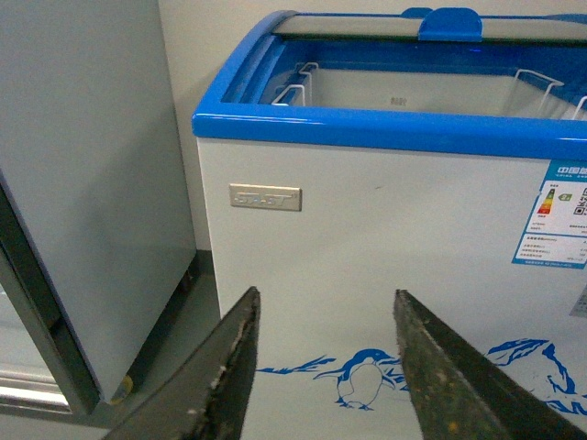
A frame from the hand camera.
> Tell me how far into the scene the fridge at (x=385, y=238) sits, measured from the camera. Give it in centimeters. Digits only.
35.9
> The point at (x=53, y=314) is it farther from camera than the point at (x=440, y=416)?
yes
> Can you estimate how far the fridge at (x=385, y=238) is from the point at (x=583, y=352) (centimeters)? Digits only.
25.9
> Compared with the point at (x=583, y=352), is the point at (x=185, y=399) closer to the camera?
yes
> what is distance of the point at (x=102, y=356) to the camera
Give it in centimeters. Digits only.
74.1
